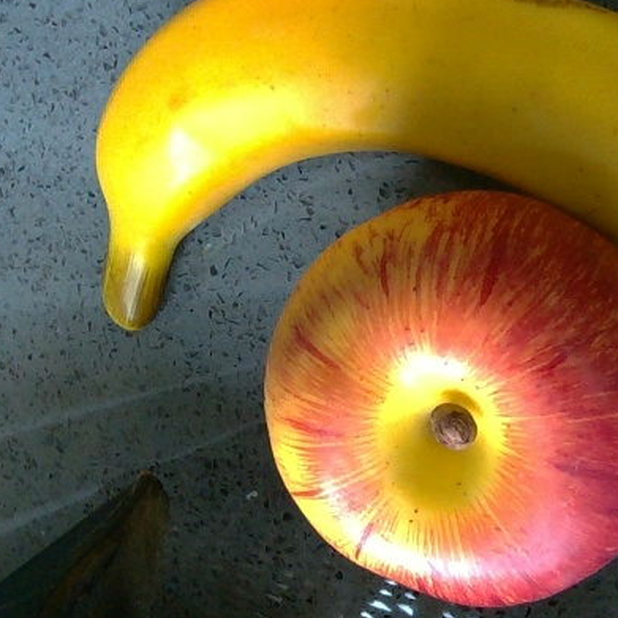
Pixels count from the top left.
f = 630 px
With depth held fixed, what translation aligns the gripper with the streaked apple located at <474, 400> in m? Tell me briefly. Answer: 0.009 meters to the right and 0.016 meters up, then it's aligned.
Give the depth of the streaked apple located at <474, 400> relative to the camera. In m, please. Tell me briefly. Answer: It's roughly 0.097 meters from the lens.
